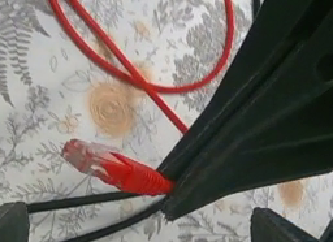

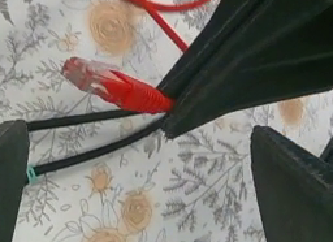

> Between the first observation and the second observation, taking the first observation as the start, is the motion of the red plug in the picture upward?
Yes
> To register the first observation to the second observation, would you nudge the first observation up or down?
Up
